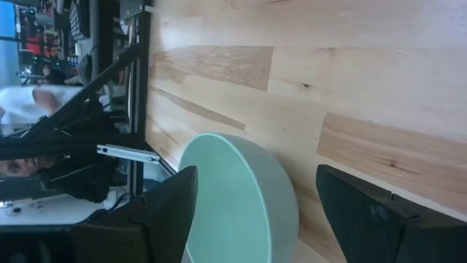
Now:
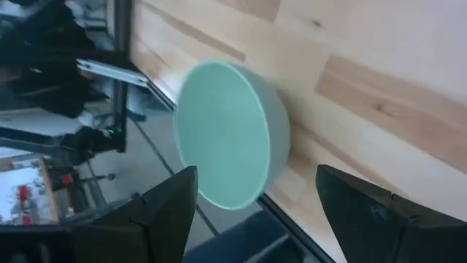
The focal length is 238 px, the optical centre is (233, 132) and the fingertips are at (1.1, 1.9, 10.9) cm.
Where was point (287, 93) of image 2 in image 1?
[287, 158]
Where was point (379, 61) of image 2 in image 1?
[378, 113]
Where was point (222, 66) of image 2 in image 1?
[214, 136]
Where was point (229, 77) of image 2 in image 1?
[221, 147]
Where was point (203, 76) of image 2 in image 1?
[198, 148]
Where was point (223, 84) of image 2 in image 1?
[216, 155]
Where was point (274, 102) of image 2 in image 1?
[272, 168]
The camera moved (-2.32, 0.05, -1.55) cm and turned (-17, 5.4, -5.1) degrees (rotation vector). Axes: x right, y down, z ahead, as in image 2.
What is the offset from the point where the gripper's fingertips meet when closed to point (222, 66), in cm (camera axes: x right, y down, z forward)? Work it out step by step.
Same point in image 1: (214, 136)
Lens distortion: small
Without the rotation = (214, 136) rotated by (17, -5.4, 5.1) degrees = (193, 60)
Parallax in x = 193 - 222 = -29 px
Pixels from centre = 193 - 233 = -40 px
Depth = (focal length · move right - pixels from centre · move ahead) / parallax = (238 · (-2.32) - (-40) · (-1.55)) / (-29) = (-552.16 - 62) / (-29) = -614.16 / (-29) = 21.2 cm
Right of the camera = (x - centre x) · depth / focal length = (222 - 233) · 21.2 / 238 = -1.0 cm
Down from the camera = (y - centre y) · depth / focal length = (66 - 132) · 21.2 / 238 = -5.9 cm
Offset = (right, down, depth) - fingertips = (-1.0, -5.9, 21.2) - (1.1, 1.9, 10.9) = (-2.1, -7.8, 10.3) cm
Would closing now pinch that exact spot? no
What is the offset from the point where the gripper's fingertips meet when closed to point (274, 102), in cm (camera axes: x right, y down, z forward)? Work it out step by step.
Same point in image 1: (272, 168)
Lens distortion: small
Without the rotation = (272, 168) rotated by (17, -5.4, 5.1) degrees = (249, 99)
Parallax in x = 249 - 274 = -25 px
Pixels from centre = 249 - 233 = 16 px
Depth = (focal length · move right - pixels from centre · move ahead) / parallax = (238 · (-2.32) - 16 · (-1.55)) / (-25) = (-552.16 - (-24.8)) / (-25) = -527.36 / (-25) = 21.1 cm
Right of the camera = (x - centre x) · depth / focal length = (274 - 233) · 21.1 / 238 = 3.6 cm
Down from the camera = (y - centre y) · depth / focal length = (102 - 132) · 21.1 / 238 = -2.7 cm
Offset = (right, down, depth) - fingertips = (3.6, -2.7, 21.1) - (1.1, 1.9, 10.9) = (2.5, -4.6, 10.2) cm
Would closing now pinch that exact spot? no
